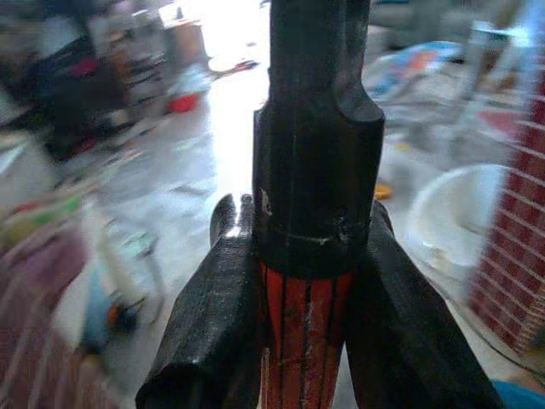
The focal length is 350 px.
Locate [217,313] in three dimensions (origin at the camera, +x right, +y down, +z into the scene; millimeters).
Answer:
(-9, 18, 57)

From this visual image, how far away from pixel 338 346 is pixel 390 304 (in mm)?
22

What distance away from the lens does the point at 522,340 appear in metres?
0.763

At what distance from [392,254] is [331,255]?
0.014 m

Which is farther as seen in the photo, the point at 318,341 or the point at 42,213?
the point at 42,213

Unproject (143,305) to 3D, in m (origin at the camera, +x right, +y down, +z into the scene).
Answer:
(-0.404, 0.308, 1.057)

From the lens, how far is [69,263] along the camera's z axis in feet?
2.084

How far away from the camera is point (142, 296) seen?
1.065 meters

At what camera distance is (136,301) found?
3.397ft

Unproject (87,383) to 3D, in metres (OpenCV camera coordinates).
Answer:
(-0.305, 0.290, 0.558)

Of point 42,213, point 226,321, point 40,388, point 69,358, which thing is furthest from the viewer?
point 42,213

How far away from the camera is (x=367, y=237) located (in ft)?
0.213

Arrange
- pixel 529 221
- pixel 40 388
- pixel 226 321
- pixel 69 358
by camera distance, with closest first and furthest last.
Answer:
pixel 226 321, pixel 40 388, pixel 69 358, pixel 529 221

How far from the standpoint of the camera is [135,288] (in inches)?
40.99

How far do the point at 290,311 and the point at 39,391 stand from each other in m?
0.507

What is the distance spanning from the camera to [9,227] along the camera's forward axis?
0.872m

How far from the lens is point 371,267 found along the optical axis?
0.065 meters

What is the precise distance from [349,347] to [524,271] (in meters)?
0.802

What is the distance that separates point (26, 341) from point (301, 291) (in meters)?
0.513

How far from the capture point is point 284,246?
6.2cm

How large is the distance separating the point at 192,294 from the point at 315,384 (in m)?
0.040

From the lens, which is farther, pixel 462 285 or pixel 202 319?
pixel 462 285

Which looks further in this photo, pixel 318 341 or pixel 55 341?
pixel 55 341
